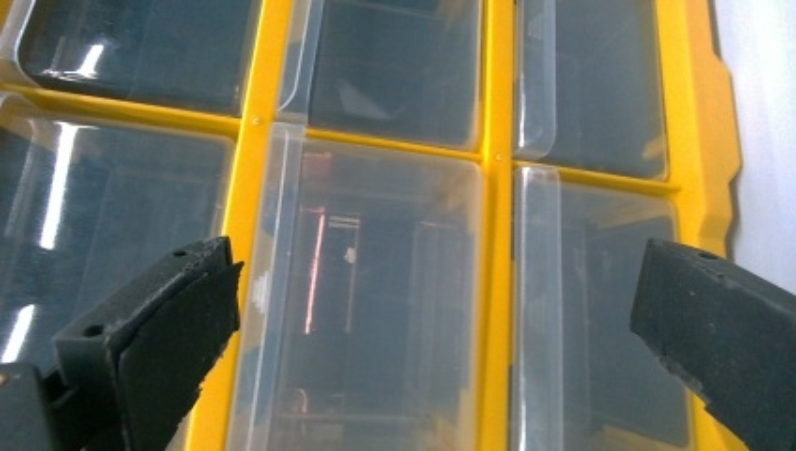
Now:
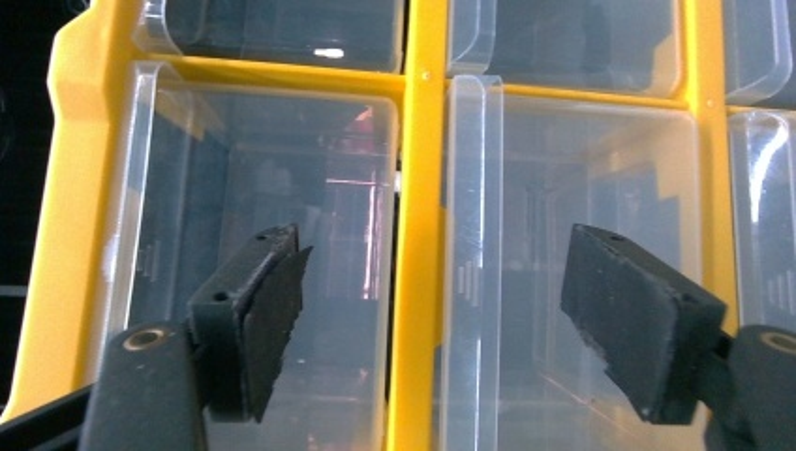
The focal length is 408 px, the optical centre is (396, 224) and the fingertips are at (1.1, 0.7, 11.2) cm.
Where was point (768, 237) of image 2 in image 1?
[530, 268]
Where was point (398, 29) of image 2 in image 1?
[242, 79]
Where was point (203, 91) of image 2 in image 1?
[58, 120]
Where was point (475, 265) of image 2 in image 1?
[264, 280]
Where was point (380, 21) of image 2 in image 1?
[228, 71]
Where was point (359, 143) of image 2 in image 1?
[203, 175]
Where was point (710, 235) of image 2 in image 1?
[491, 265]
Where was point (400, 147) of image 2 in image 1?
[229, 180]
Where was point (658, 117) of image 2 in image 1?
[455, 166]
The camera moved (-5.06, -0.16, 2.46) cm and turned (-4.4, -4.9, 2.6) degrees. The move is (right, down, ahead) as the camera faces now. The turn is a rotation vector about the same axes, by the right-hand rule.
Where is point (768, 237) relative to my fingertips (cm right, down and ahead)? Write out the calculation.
Same point in image 1: (530, 268)
Lens distortion: small
With the camera's turn undone = (530, 268) rotated by (4.4, 4.9, -2.6) degrees = (570, 230)
Shift in x = 570 - 768 = -198 px
Pixels from centre = 570 - 396 = 174 px
Depth = (focal length * move right - pixels from centre * move ahead) / shift = (408 * (-5.06) - 174 * 2.46) / (-198) = (-2064.48 - 428.04) / (-198) = -2492.52 / (-198) = 12.6 cm
Right of the camera = (x - centre x) * depth / focal length = (768 - 396) * 12.6 / 408 = 11.5 cm
Down from the camera = (y - centre y) * depth / focal length = (237 - 224) * 12.6 / 408 = 0.4 cm
Offset = (right, down, depth) - fingertips = (11.5, 0.4, 12.6) - (1.1, 0.7, 11.2) = (10.4, -0.3, 1.4) cm
Between the fingers? no
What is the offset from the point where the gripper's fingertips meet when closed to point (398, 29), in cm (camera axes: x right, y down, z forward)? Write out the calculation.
Same point in image 1: (242, 79)
Lens distortion: small
With the camera's turn undone = (242, 79) rotated by (4.4, 4.9, -2.6) degrees = (270, 54)
Shift in x = 270 - 398 = -128 px
Pixels from centre = 270 - 396 = -126 px
Depth = (focal length * move right - pixels from centre * move ahead) / shift = (408 * (-5.06) - (-126) * 2.46) / (-128) = (-2064.48 - (-309.96)) / (-128) = -1754.52 / (-128) = 13.7 cm
Right of the camera = (x - centre x) * depth / focal length = (398 - 396) * 13.7 / 408 = 0.1 cm
Down from the camera = (y - centre y) * depth / focal length = (29 - 224) * 13.7 / 408 = -6.5 cm
Offset = (right, down, depth) - fingertips = (0.1, -6.5, 13.7) - (1.1, 0.7, 11.2) = (-1.0, -7.2, 2.5) cm
Between the fingers? no
